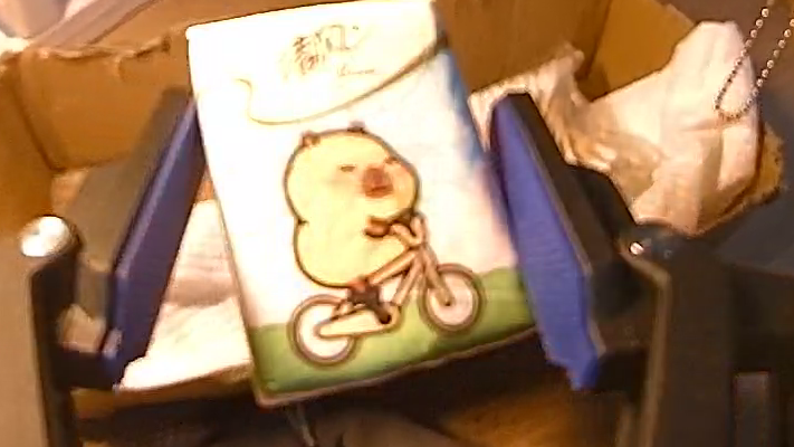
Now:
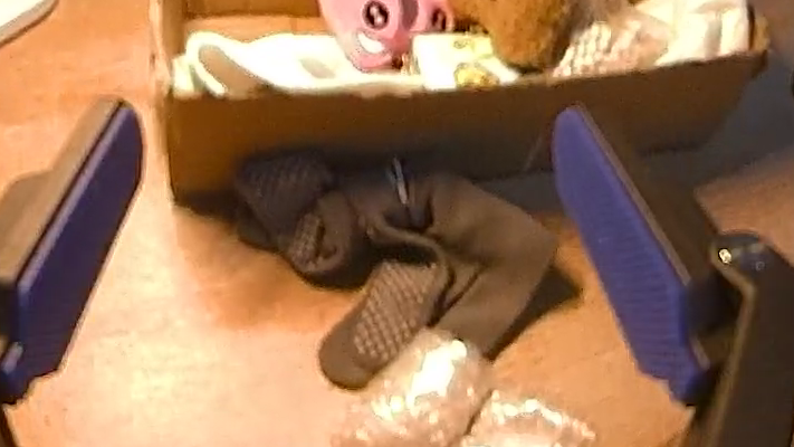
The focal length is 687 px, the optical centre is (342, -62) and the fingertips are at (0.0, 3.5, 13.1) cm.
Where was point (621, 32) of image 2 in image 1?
[591, 159]
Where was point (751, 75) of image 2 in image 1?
[760, 204]
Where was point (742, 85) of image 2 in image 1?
[747, 216]
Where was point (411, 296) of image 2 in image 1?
out of view
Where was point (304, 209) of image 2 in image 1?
out of view
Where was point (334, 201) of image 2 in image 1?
out of view
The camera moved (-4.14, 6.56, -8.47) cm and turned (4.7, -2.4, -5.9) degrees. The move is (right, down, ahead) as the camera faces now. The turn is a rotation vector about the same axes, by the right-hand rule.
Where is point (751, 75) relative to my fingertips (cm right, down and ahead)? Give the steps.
In image 1: (760, 204)
Lens distortion: too large to triangulate
Depth ~ 26.7 cm
Right of the camera ~ 18.5 cm
Down from the camera ~ 6.2 cm
From the fingertips = (right, down, depth) - fingertips = (18.5, 6.2, 26.7) - (0.0, 3.5, 13.1) = (18.5, 2.7, 13.6) cm
If I closed now, would that point be between the fingertips? no
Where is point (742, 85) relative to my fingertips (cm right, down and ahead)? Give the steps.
In image 1: (747, 216)
Lens distortion: too large to triangulate
Depth ~ 27.1 cm
Right of the camera ~ 18.3 cm
Down from the camera ~ 6.7 cm
From the fingertips = (right, down, depth) - fingertips = (18.3, 6.7, 27.1) - (0.0, 3.5, 13.1) = (18.3, 3.2, 14.0) cm
If I closed now, would that point be between the fingertips? no
